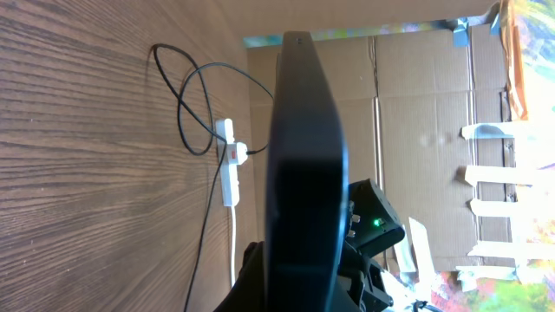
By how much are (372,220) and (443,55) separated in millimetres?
871

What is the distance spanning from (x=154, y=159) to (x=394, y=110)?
800 millimetres

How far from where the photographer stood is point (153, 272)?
1.216 feet

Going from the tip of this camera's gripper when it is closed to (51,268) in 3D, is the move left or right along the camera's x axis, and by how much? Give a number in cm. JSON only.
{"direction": "left", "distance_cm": 18.7}

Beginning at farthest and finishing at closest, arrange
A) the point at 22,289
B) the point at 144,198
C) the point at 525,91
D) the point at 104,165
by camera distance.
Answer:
the point at 525,91, the point at 144,198, the point at 104,165, the point at 22,289

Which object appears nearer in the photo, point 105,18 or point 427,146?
point 105,18

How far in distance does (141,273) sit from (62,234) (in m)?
0.133

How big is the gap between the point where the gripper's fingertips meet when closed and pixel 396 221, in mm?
233

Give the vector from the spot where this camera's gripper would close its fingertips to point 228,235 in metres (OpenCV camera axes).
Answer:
(-0.120, 0.158, 0.588)

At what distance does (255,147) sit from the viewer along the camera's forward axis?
3.279 feet

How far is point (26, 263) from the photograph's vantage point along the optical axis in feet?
0.696

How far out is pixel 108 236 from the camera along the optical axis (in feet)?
0.970

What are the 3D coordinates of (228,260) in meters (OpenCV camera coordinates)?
(-0.119, 0.249, 0.673)

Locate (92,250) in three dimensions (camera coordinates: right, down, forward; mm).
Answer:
(-183, 93, 274)

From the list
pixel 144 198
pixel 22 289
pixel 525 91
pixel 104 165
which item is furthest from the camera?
pixel 525 91

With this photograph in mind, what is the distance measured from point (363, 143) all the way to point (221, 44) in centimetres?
55.3

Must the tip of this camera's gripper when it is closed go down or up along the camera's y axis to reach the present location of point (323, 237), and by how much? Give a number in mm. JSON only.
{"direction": "up", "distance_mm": 19}

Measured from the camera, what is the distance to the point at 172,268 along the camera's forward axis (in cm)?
41.8

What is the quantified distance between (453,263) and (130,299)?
3.256 feet

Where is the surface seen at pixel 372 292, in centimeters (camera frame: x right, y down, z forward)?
(10.0, 14.5, 29.8)

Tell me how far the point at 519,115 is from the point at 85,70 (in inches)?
44.61

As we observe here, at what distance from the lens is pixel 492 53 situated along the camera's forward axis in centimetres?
89.6

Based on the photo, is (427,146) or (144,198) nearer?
(144,198)

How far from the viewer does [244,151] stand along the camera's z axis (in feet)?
2.181

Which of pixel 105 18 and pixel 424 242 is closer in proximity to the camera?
pixel 105 18

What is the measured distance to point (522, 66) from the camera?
878 millimetres

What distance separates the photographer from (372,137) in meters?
0.953
